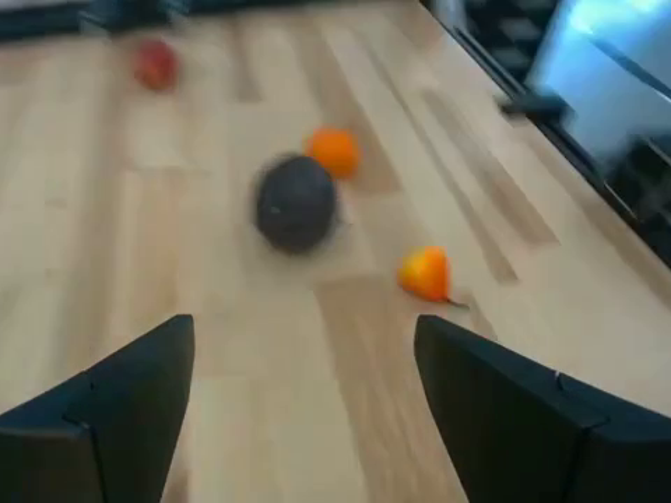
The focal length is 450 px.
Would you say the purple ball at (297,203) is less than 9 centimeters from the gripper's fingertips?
no

